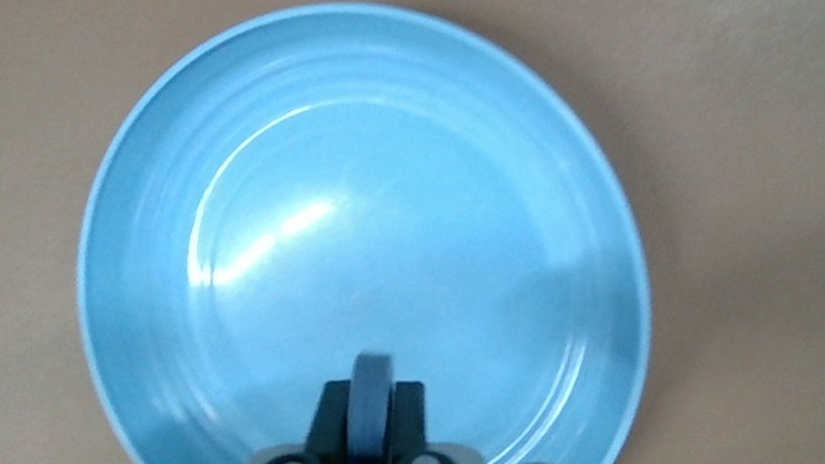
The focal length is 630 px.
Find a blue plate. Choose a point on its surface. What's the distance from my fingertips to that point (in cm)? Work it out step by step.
Where the fingertips would meet: at (373, 414), depth ≈ 16.4 cm
Blue plate: at (349, 181), depth ≈ 22.3 cm
Forward = object depth - fingertip depth = 22.3 - 16.4 = 5.9 cm
Right of the fingertips ≈ -1.3 cm
Down from the fingertips ≈ -6.1 cm
Distance = √(forward² + right² + down²) = √(5.9² + (-1.3)² + (-6.1)²) = 8.6 cm
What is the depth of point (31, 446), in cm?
27.6
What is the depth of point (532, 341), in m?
0.211
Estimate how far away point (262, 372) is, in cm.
23.5
